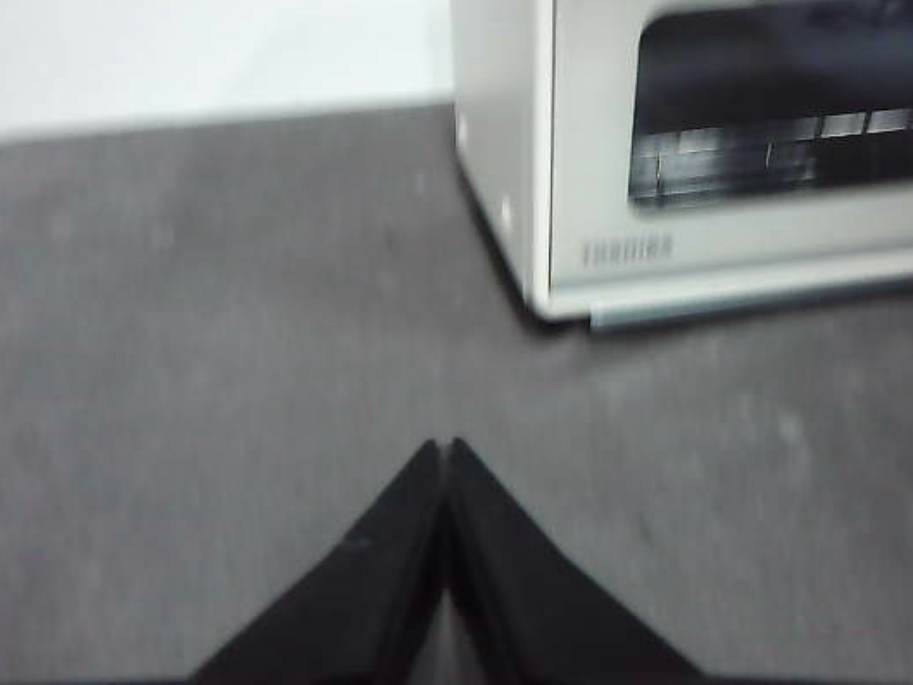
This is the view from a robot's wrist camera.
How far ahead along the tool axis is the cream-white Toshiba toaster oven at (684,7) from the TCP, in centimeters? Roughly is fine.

20cm in the pointing direction.

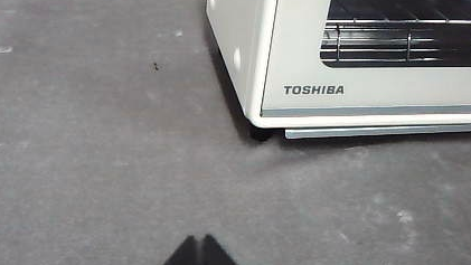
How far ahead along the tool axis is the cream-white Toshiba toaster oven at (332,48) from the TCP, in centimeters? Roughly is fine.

21cm in the pointing direction.

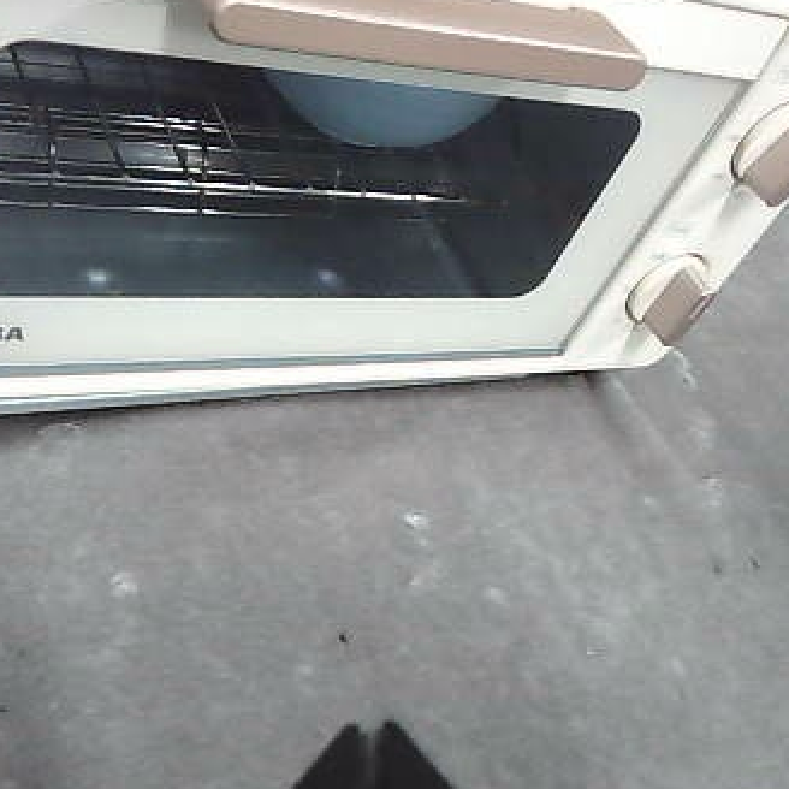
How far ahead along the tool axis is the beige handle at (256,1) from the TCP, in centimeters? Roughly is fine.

17cm in the pointing direction.

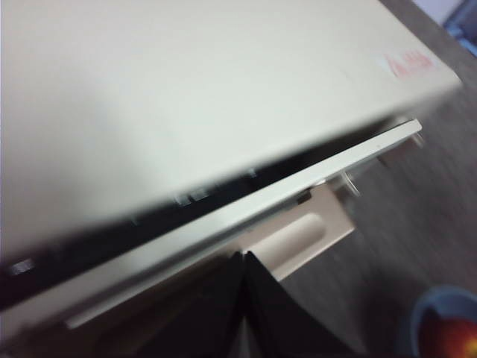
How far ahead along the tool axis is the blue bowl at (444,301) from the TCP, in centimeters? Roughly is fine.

16cm in the pointing direction.

